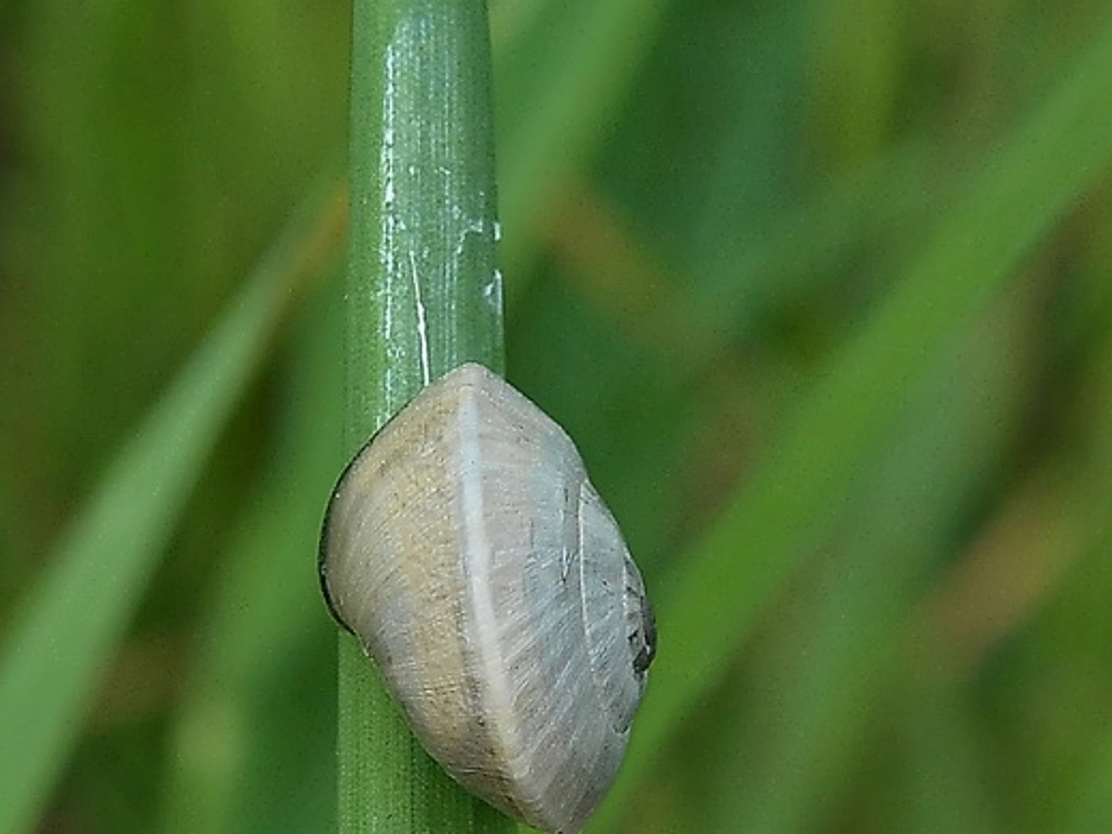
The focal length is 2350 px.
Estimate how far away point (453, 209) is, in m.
0.060
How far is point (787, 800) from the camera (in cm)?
8.8
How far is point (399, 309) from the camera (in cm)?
6.0
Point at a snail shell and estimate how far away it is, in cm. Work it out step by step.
Position in the image: (493, 597)
Edges: (416, 395), (579, 828)
Span in the image = sqrt((579 - 416)**2 + (828 - 395)**2) = 463 px
True span ~ 1.2 cm
Distance = focal length * true span / span in the image = 2350 * 1.2 / 463 = 6.1 cm
